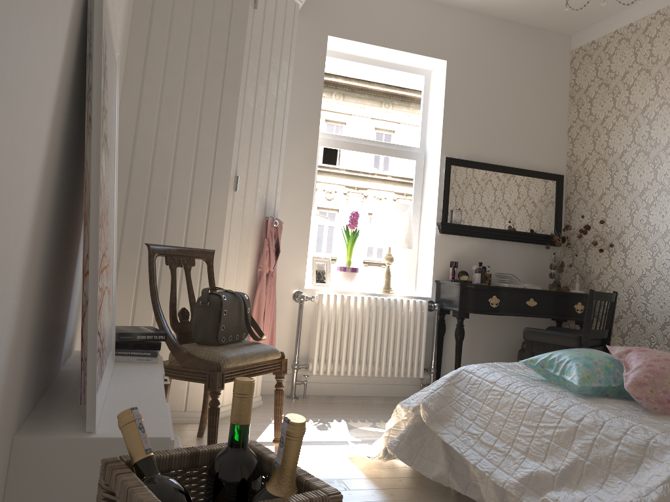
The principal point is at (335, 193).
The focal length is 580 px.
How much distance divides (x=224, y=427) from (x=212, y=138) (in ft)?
4.94

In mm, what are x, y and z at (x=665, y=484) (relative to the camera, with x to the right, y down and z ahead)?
(772, 682, 1348)

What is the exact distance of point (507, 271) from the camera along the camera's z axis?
14.4 ft

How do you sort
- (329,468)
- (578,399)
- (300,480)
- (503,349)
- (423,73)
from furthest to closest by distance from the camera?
(423,73) → (503,349) → (329,468) → (578,399) → (300,480)

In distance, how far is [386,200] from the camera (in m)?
4.40

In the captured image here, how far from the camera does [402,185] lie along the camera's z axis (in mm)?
4454

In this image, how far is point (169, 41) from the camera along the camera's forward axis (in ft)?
10.2

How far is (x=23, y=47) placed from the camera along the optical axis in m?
0.91

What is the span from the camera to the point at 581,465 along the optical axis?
65.1 inches

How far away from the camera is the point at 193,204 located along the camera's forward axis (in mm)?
3072

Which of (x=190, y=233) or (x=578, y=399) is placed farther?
(x=190, y=233)

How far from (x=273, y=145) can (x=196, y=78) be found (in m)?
0.63

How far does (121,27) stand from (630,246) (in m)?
3.44

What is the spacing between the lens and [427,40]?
4347 mm

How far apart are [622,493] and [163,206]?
2.35 meters

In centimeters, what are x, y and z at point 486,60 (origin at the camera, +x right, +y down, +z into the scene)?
(118, -103, 450)

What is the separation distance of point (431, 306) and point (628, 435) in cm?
247

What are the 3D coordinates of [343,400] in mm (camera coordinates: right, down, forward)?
(53, 1352, 3760)

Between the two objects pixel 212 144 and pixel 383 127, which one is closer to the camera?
pixel 212 144

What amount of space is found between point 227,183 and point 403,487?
1713 millimetres

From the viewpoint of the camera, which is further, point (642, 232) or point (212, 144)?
point (642, 232)

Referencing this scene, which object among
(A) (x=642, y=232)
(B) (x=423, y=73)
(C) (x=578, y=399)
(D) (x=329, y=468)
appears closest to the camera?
(C) (x=578, y=399)

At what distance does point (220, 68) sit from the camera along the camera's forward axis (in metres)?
3.18
